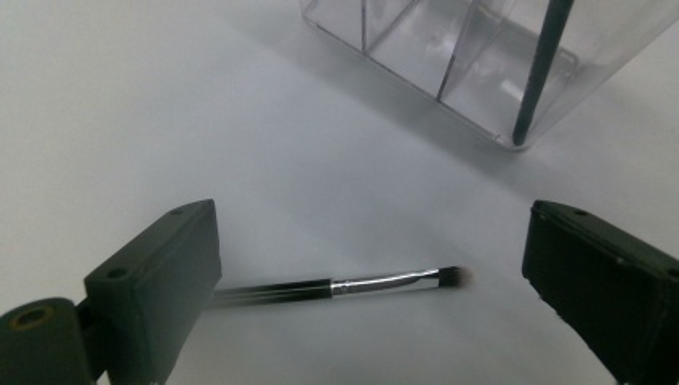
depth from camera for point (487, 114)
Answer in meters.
0.15 meters
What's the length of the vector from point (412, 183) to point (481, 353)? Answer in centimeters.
7 centimeters
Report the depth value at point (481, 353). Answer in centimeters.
13 centimeters
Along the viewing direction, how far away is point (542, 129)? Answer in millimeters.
145 millimeters
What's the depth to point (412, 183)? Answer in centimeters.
15 centimeters
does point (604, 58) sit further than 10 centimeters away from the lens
Yes
